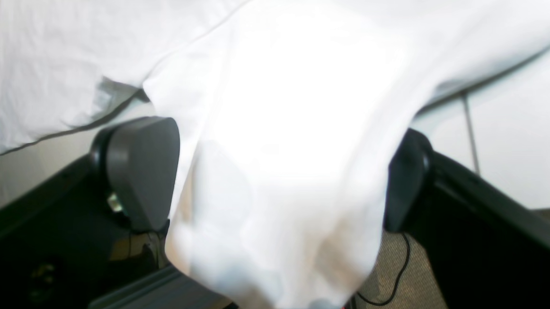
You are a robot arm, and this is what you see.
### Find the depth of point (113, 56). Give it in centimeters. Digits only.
19.9

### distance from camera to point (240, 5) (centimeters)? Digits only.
14.1

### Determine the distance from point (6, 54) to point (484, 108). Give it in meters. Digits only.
0.463

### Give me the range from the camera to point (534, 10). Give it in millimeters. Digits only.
85

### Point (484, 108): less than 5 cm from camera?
No.

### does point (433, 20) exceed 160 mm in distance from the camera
No.

